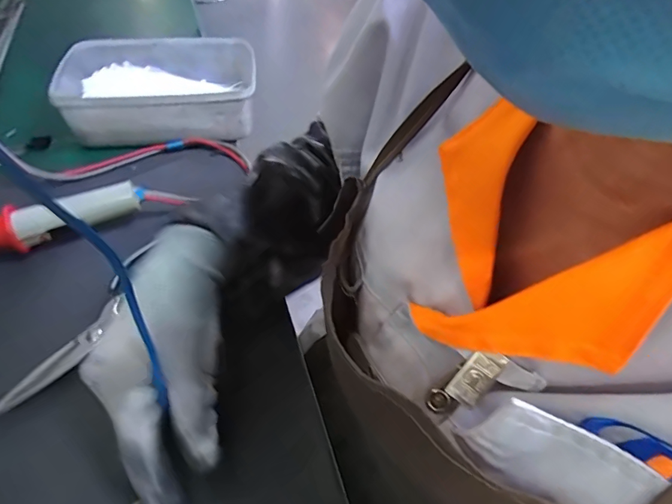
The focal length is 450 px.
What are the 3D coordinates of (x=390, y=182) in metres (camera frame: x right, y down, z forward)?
(0.028, -0.036, 0.230)

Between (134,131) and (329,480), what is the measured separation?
42.6cm

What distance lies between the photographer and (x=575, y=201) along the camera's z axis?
16.1 centimetres

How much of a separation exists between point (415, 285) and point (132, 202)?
12.91 inches

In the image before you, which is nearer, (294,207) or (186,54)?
(294,207)

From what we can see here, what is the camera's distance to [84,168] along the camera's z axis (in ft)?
1.616

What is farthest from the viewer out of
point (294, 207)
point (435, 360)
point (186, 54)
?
point (186, 54)

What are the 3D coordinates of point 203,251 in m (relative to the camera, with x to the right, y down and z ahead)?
(-0.083, 0.000, 0.277)

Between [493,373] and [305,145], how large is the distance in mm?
260

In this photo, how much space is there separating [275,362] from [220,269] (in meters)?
0.100

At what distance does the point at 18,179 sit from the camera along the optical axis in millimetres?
467

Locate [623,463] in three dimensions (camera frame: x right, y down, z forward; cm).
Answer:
(8.1, 6.0, 12.6)

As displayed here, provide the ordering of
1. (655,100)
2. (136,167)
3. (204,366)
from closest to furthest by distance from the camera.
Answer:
(655,100)
(204,366)
(136,167)

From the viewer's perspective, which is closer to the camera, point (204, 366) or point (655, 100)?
point (655, 100)

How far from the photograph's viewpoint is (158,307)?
25.6cm

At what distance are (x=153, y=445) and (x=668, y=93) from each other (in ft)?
0.889

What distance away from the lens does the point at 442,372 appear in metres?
0.198

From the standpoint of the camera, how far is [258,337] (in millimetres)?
342

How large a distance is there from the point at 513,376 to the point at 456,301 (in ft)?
0.137

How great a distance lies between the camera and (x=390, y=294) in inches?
8.49

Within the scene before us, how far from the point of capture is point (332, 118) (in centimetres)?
26.9

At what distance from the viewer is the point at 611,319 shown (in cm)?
13.2
